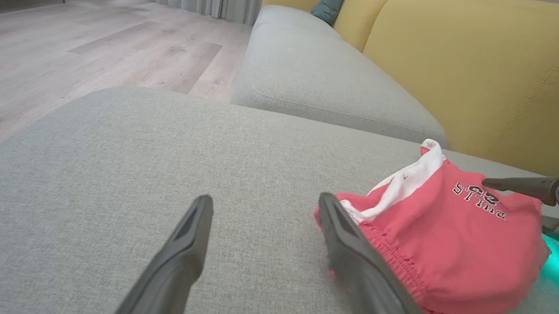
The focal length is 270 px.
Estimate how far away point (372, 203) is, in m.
0.219
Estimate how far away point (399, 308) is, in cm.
6.0
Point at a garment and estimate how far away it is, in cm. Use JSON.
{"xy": [453, 232], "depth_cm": 22.6}
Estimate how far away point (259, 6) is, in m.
3.284
